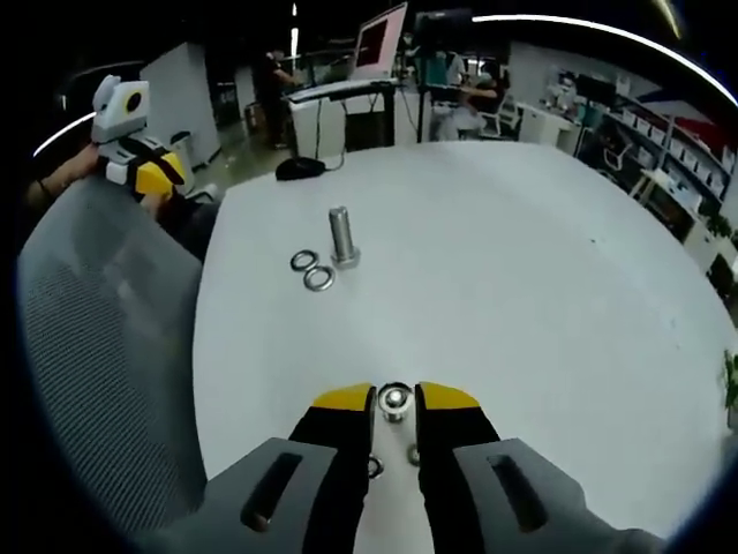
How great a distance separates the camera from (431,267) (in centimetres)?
26.8

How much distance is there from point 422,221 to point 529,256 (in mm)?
155

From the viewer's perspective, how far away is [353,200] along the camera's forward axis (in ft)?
1.226

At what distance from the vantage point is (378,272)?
0.264 meters

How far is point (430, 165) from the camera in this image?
47.3 cm

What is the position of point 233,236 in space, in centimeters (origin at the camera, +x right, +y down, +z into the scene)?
(-23.9, -6.1, 32.4)

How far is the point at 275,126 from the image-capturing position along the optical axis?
2783 millimetres

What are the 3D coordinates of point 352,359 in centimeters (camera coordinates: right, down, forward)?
(-2.9, 7.1, 19.6)

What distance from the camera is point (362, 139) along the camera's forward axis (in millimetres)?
2058

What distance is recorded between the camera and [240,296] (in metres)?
0.244

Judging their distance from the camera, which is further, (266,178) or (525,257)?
(266,178)

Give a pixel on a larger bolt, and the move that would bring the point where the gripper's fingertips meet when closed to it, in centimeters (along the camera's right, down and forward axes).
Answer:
(343, 237), offset (-5.6, -9.4, 11.7)

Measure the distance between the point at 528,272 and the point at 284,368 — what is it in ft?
0.931

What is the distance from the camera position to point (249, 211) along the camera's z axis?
1.215ft

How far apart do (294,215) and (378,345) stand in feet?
0.825

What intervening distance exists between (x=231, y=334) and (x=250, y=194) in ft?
1.079
